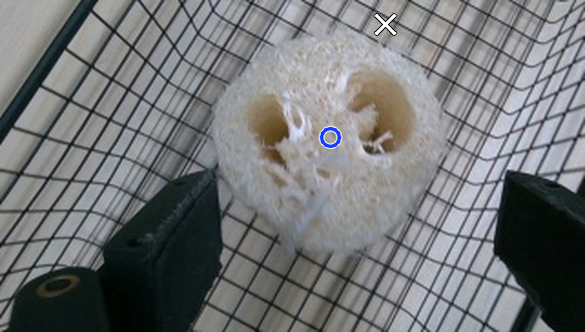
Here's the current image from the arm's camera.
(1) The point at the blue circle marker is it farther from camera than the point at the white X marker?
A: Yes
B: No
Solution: B
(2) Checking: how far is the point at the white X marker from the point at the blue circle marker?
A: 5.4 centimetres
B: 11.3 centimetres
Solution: B
